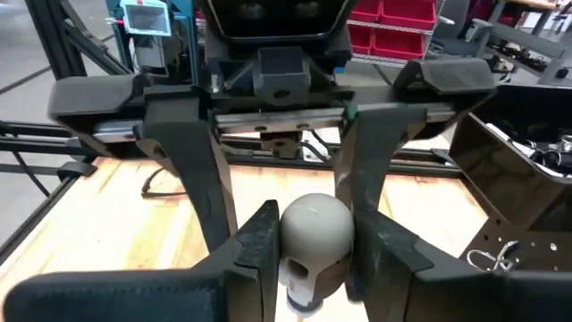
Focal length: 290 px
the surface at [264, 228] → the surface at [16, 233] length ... 48.9 centimetres
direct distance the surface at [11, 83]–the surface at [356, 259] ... 330.5 centimetres
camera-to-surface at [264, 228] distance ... 7.9 centimetres
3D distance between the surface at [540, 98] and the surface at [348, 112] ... 18.3 centimetres
